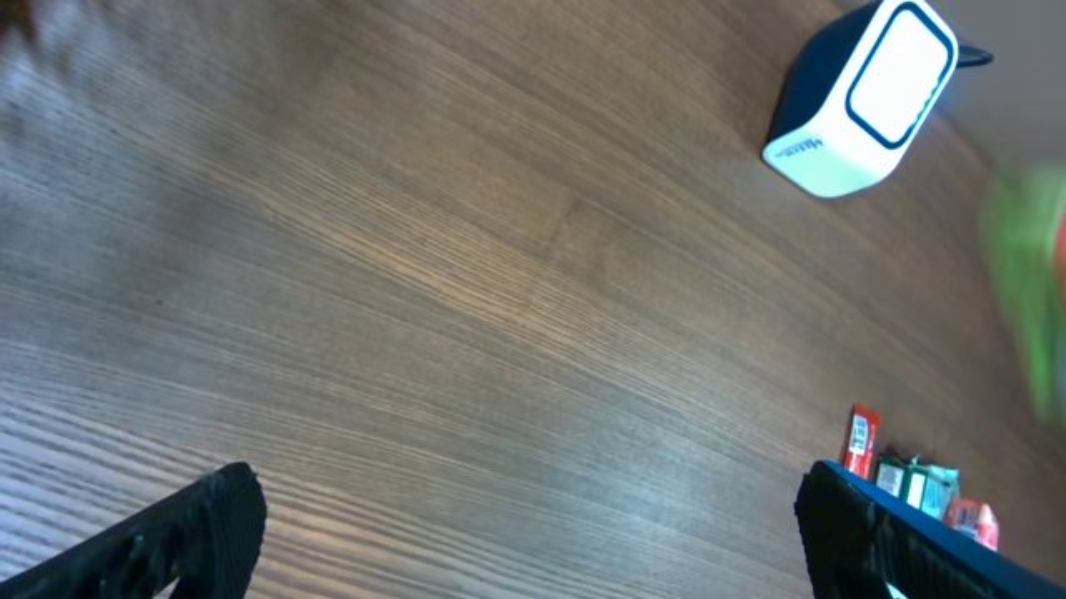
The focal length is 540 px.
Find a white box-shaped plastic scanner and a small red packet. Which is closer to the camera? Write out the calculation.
White box-shaped plastic scanner: at (871, 72), depth ≈ 37.1 cm
Small red packet: at (863, 426), depth ≈ 48.1 cm
Compare the depths: 37.1 < 48.1
Answer: white box-shaped plastic scanner
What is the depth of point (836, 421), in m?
0.47
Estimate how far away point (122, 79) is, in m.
0.25
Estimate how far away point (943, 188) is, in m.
0.54
